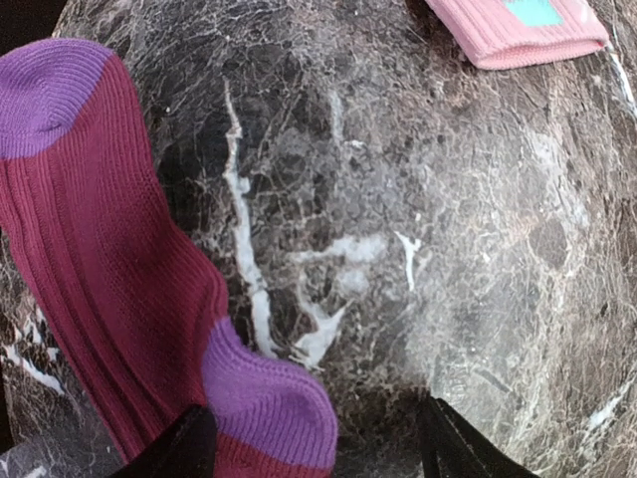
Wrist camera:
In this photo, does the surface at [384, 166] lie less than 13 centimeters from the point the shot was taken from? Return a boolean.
True

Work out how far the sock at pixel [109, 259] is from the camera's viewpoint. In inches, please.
Around 4 inches.

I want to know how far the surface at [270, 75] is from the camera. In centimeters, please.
Around 10 centimeters.

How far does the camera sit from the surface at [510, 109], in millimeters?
Around 97 millimeters.

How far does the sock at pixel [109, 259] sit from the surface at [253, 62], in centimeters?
Around 8 centimeters.

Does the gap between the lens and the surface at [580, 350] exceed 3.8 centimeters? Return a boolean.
True

